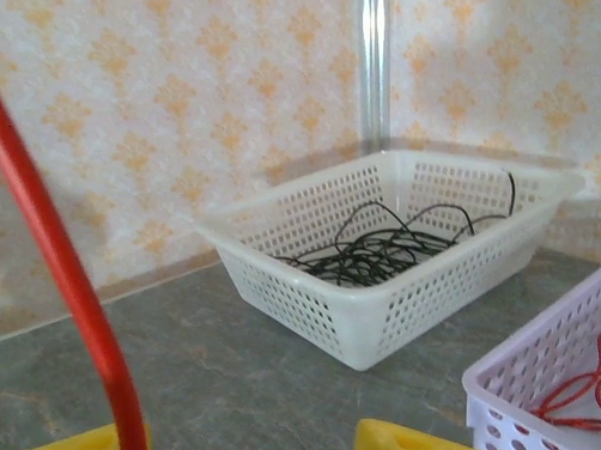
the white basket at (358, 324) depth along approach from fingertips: 23.5 centimeters.
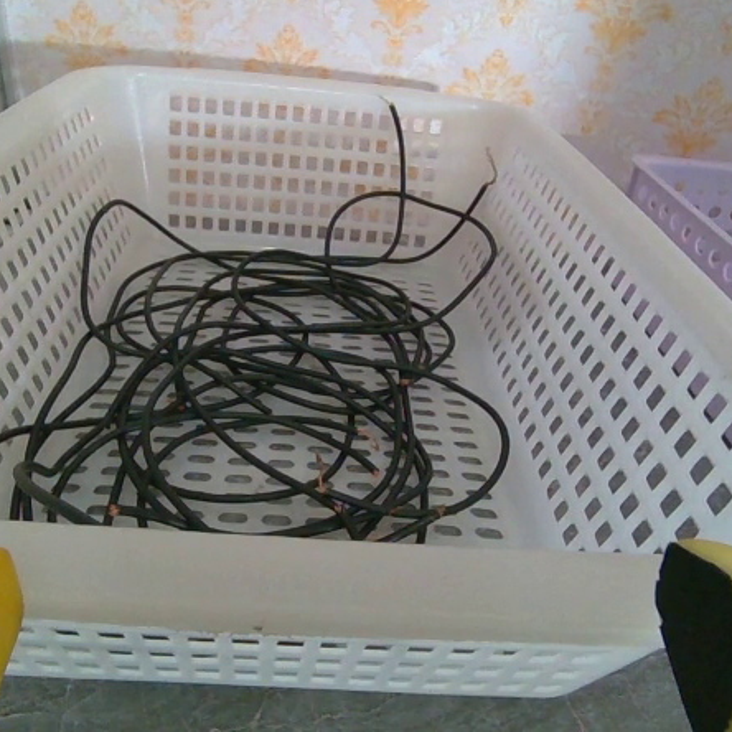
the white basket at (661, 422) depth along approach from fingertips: 9.8 centimeters.
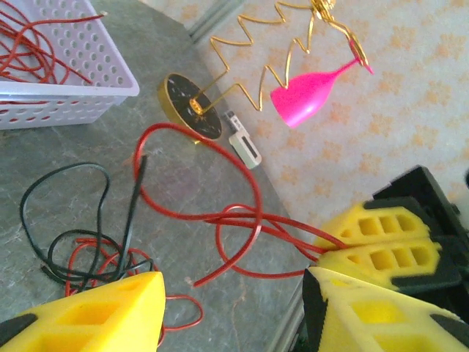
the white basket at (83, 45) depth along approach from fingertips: 30.0 centimeters.
